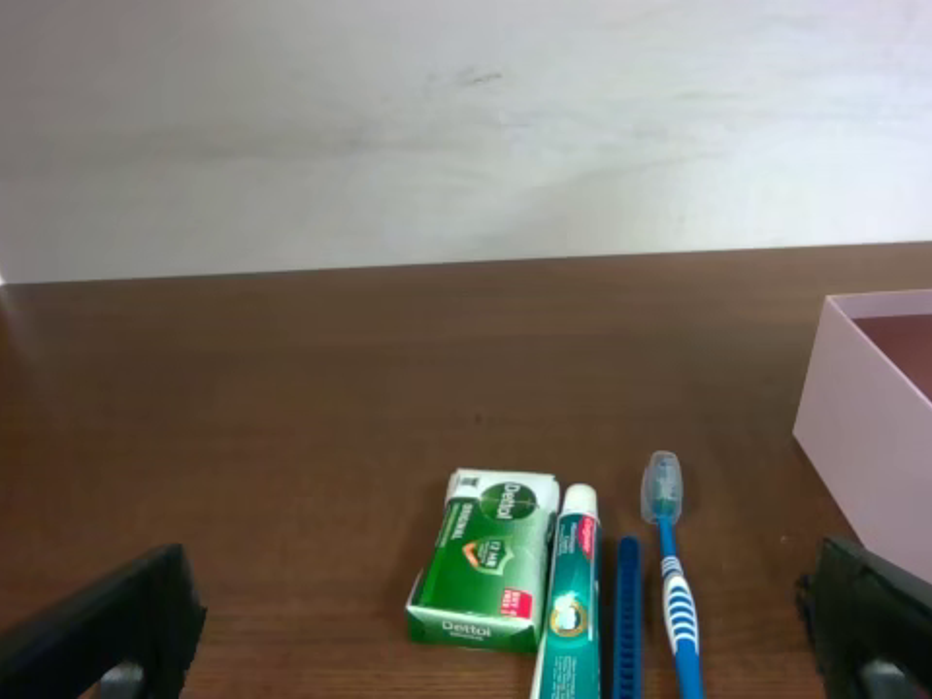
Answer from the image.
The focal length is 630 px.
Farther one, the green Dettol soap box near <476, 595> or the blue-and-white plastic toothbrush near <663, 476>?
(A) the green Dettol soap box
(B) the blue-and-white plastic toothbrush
(B) the blue-and-white plastic toothbrush
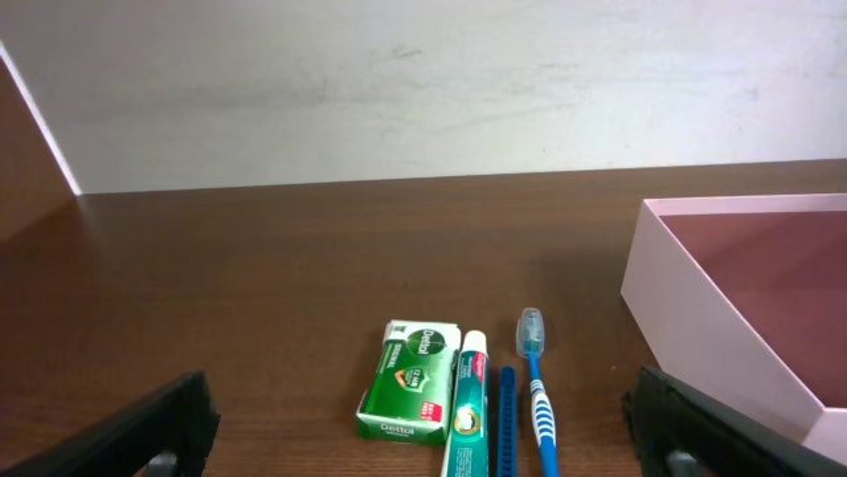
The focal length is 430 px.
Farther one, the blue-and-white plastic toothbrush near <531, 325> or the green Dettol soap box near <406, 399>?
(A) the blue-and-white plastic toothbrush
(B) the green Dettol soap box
(A) the blue-and-white plastic toothbrush
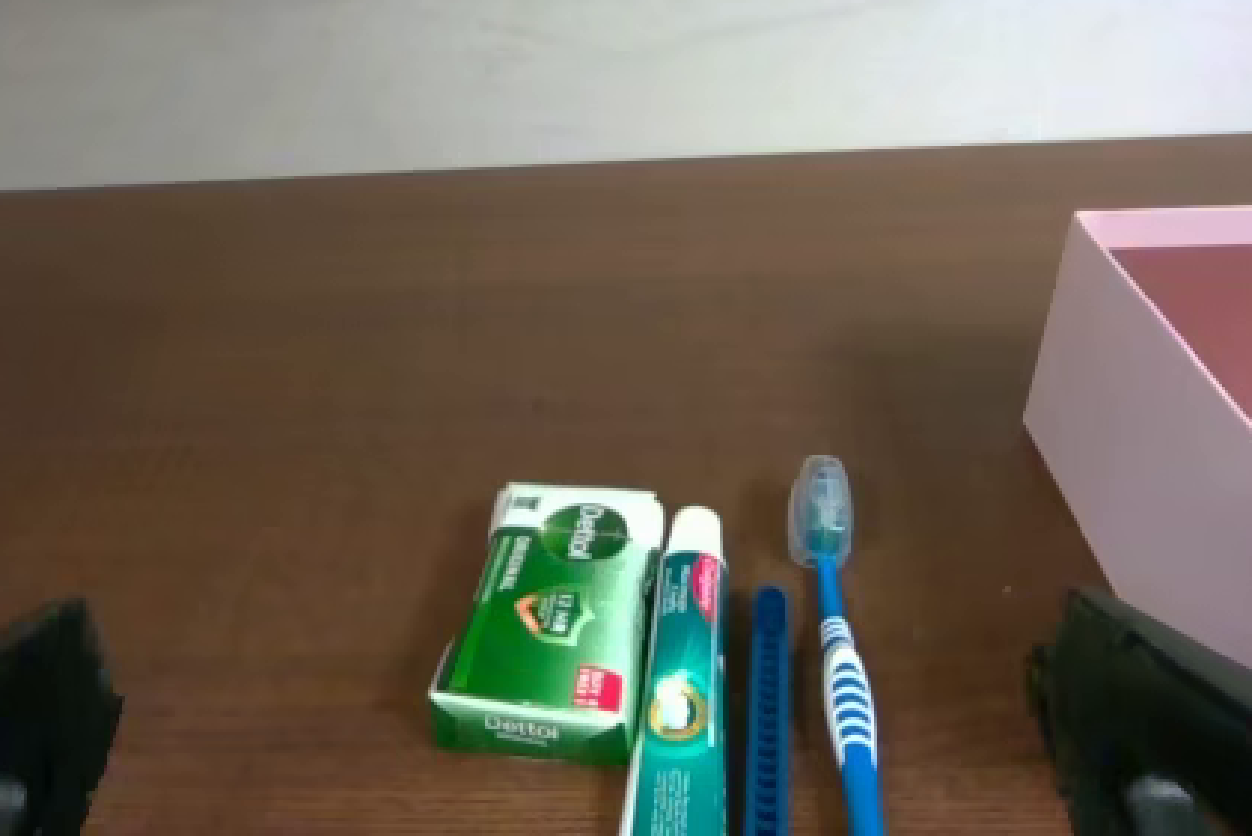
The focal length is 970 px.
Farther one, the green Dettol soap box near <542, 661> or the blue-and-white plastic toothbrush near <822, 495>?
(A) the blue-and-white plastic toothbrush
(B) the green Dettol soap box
(A) the blue-and-white plastic toothbrush
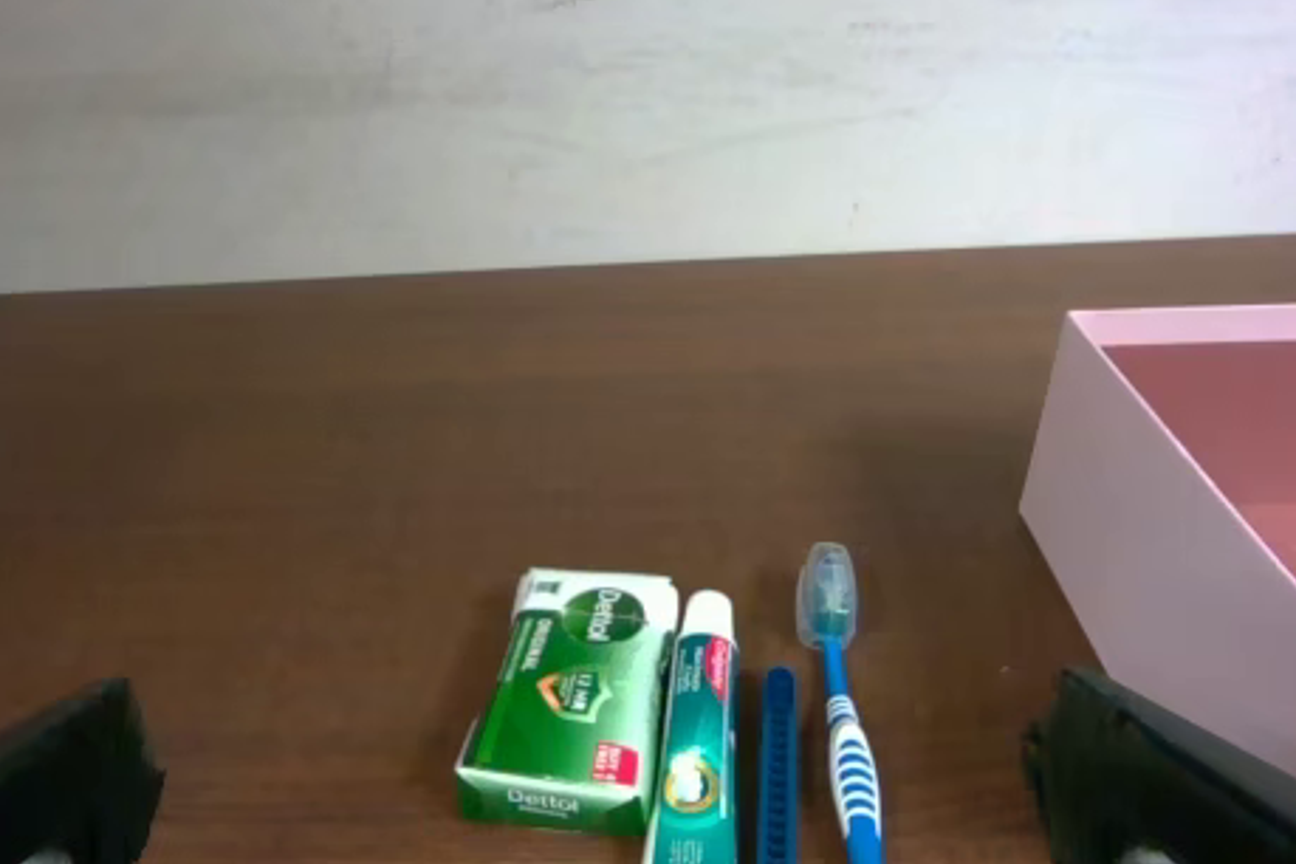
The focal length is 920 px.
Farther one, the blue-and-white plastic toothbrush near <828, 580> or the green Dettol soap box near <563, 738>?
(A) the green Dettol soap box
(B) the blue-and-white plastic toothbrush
(B) the blue-and-white plastic toothbrush
